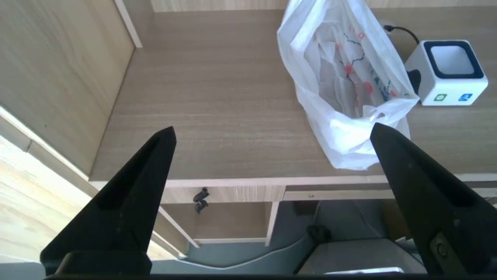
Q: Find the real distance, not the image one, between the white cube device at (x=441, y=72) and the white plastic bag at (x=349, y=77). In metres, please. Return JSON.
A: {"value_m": 0.152}
